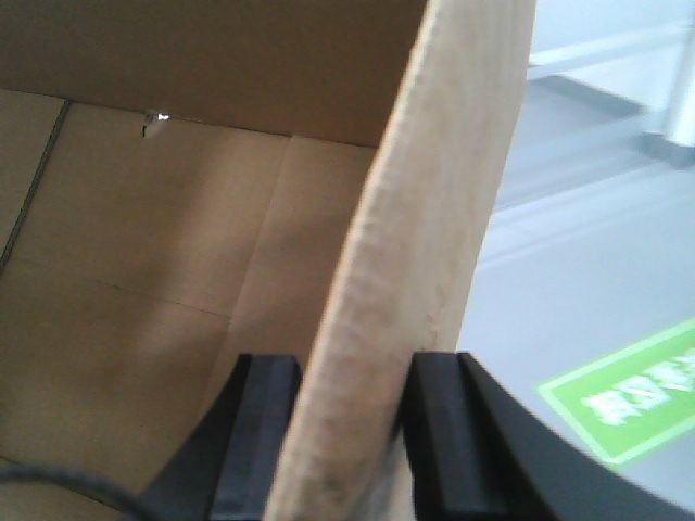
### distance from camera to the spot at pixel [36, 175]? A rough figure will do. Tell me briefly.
Its depth is about 0.40 metres.

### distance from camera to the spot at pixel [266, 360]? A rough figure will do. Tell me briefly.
Its depth is about 0.10 metres.

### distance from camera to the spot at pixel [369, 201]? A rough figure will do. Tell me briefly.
Its depth is about 0.08 metres.

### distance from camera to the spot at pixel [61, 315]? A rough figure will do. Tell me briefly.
Its depth is about 0.36 metres.

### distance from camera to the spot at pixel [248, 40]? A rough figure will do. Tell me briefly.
Its depth is about 0.26 metres.

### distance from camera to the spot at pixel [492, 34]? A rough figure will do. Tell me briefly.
Its depth is about 0.13 metres.

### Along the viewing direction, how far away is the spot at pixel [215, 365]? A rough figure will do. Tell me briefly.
0.33 metres from the camera.

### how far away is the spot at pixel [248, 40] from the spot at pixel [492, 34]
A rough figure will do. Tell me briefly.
Estimated: 0.17 metres.

